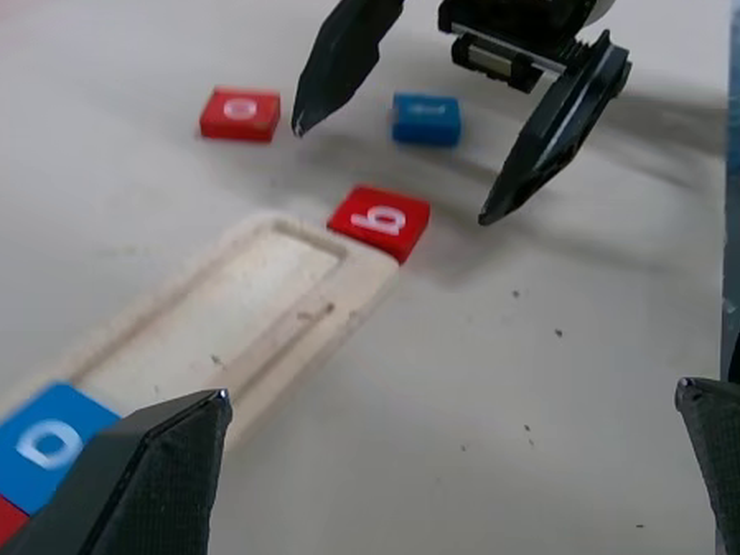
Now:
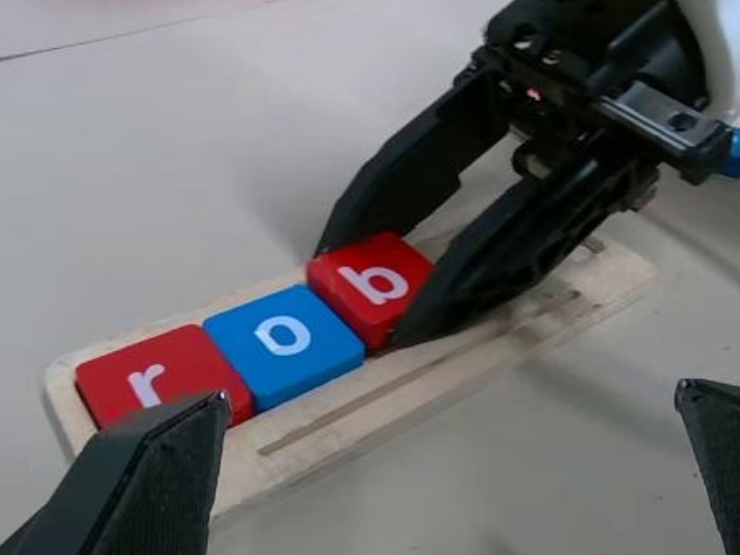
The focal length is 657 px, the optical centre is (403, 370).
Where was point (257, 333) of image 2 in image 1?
[22, 445]
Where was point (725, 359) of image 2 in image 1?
[480, 325]
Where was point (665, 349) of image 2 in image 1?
[426, 332]
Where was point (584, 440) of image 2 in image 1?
[374, 445]
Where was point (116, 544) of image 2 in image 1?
on the gripper
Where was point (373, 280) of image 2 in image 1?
moved
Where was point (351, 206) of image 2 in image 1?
moved
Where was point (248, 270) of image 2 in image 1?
out of view
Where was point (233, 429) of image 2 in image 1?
out of view
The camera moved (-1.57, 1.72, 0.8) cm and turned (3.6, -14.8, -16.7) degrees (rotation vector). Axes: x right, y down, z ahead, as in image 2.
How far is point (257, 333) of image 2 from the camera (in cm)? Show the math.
Match in image 1: (22, 445)
Lens distortion: small
Corrected for the turn = (22, 445) rotated by (-3.6, 14.8, 16.7) degrees = (210, 398)
Parallax in y = 398 − 333 = 65 px
Pixels from centre = 398 − 370 = 28 px
Depth = (focal length × move down − pixels from centre × move ahead) ÷ parallax = (657 × 1.72 − 28 × 0.8) ÷ 65 = (1130.04 − 22.4) ÷ 65 = 1107.64 ÷ 65 = 17.0 cm
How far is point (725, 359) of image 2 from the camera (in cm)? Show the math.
Match in image 1: (480, 325)
Lens distortion: small
Corrected for the turn = (480, 325) rotated by (-3.6, 14.8, 16.7) degrees = (663, 416)
Parallax in x = 663 − 725 = -62 px
Pixels from centre = 663 − 403 = 260 px
Depth = (focal length × move right − pixels from centre × move ahead) ÷ parallax = (657 × (-1.57) − 260 × 0.8) ÷ (-62) = (-1031.49 − 208) ÷ (-62) = -1239.49 ÷ (-62) = 20.0 cm
